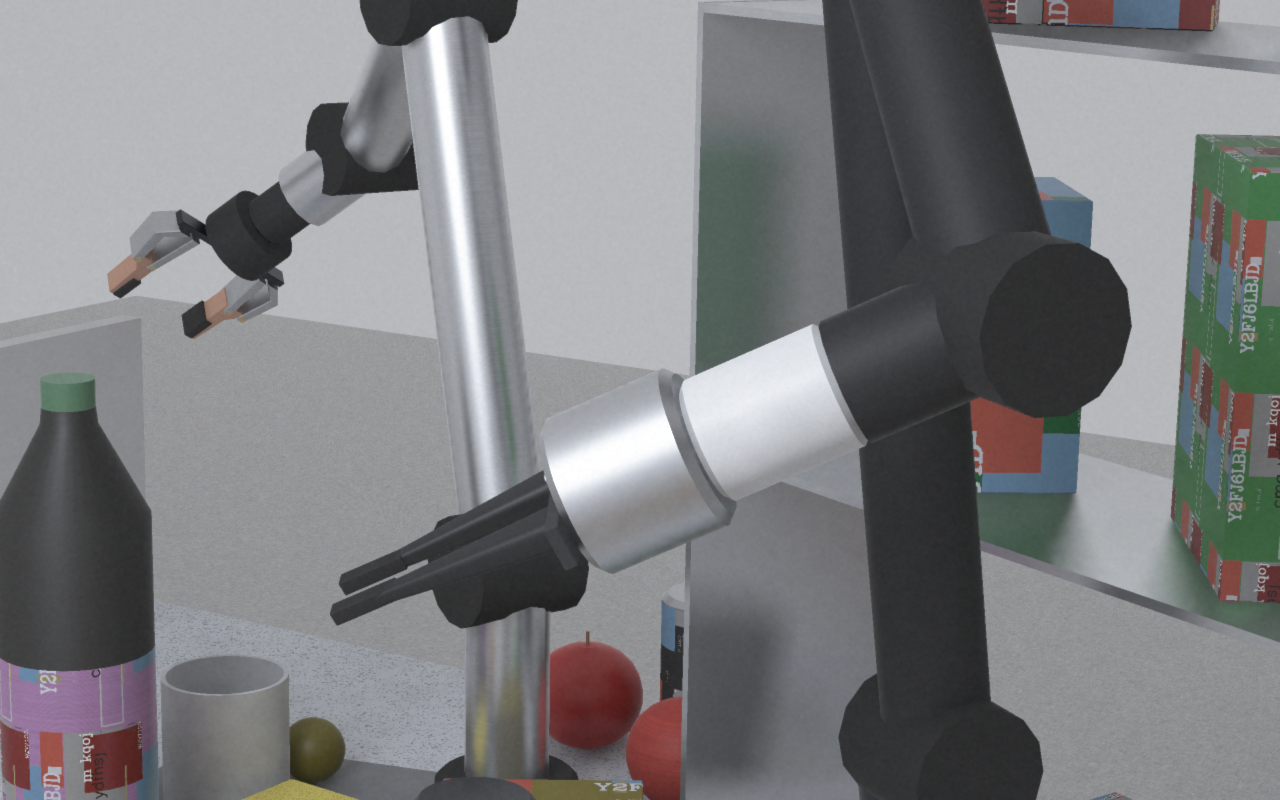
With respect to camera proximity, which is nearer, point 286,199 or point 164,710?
point 164,710

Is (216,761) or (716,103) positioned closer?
(716,103)

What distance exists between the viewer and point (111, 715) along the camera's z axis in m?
1.391

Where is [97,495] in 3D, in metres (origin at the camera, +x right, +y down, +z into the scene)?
(-0.298, 0.053, 1.371)

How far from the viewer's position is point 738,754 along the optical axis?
1.538 m

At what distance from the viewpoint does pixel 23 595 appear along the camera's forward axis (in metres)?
1.371

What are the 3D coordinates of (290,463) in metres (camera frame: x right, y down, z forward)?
(-0.794, 0.144, 5.664)

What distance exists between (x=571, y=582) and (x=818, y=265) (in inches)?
9.66

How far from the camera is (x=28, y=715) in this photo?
54.55 inches

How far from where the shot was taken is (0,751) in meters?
1.421

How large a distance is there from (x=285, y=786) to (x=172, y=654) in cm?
36.2

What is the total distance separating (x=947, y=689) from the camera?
46.43 inches

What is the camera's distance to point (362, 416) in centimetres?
613.8

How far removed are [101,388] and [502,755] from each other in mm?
595

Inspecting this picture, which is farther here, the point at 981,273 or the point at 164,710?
the point at 164,710

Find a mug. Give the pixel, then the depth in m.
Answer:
[224, 727], 1.551 m

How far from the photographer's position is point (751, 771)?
154.7cm

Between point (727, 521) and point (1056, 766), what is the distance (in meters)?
2.955
